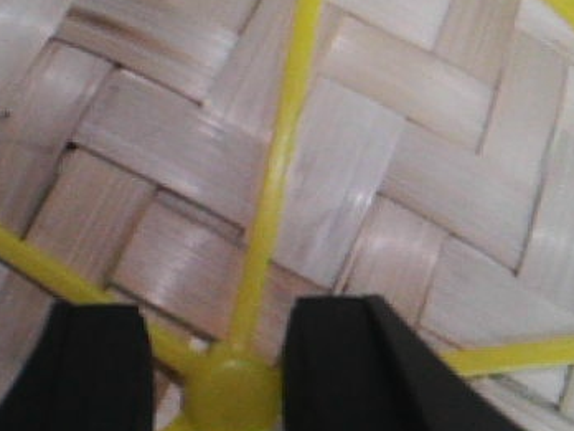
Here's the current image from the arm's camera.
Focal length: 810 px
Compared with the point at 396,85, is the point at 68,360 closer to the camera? Yep
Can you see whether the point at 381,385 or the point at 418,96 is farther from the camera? The point at 418,96
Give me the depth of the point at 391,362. Roughly 0.099 m
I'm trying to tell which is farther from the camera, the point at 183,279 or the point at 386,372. The point at 183,279
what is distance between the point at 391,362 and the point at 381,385 Roughly 0.003 m
